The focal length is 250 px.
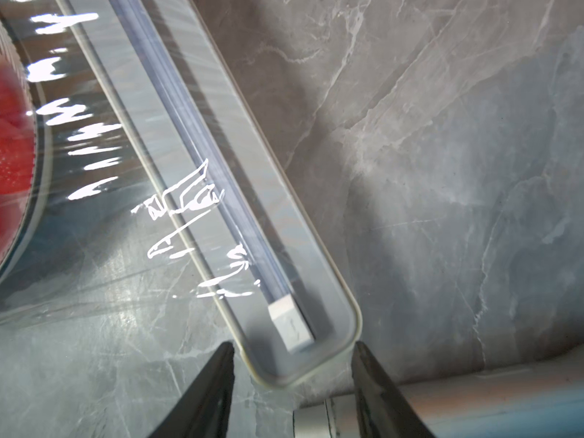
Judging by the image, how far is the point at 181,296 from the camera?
0.16 meters

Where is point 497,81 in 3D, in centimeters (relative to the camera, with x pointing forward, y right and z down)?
(17.3, 14.6, -9.2)

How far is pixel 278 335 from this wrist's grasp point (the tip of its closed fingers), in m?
0.01

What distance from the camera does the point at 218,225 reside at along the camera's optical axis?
4.03 inches

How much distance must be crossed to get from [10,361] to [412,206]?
28.1 cm

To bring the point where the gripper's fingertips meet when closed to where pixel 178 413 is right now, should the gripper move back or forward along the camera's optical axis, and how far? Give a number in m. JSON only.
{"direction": "back", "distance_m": 0.033}

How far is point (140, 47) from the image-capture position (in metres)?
0.10

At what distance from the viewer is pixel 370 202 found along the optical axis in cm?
16.9

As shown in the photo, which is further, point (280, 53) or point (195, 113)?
point (280, 53)

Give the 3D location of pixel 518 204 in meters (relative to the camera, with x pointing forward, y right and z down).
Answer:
(0.174, 0.160, -0.010)

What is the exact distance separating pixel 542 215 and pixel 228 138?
21.9 centimetres

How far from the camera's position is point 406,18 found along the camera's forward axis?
0.558 feet

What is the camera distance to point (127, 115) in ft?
0.34

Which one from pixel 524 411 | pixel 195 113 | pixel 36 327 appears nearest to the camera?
pixel 195 113

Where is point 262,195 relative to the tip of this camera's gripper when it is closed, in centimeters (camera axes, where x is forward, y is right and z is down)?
(0.7, -1.3, -5.8)

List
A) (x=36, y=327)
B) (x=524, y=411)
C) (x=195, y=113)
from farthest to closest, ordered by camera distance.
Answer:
(x=36, y=327) → (x=524, y=411) → (x=195, y=113)

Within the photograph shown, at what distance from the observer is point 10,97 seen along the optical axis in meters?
0.13

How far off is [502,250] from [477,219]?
1.08 inches

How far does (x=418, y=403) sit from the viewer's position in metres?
0.15

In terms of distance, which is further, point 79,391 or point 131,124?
point 79,391

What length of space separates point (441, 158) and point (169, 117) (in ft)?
0.56

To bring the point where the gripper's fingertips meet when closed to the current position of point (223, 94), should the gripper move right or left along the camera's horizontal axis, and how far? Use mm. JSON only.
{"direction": "left", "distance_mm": 29}

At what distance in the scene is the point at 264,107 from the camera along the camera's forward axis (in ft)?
0.54

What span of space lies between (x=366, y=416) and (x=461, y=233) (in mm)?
140

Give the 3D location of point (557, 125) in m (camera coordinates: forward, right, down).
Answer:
(0.176, 0.191, -0.063)

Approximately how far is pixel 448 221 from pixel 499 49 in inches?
4.75
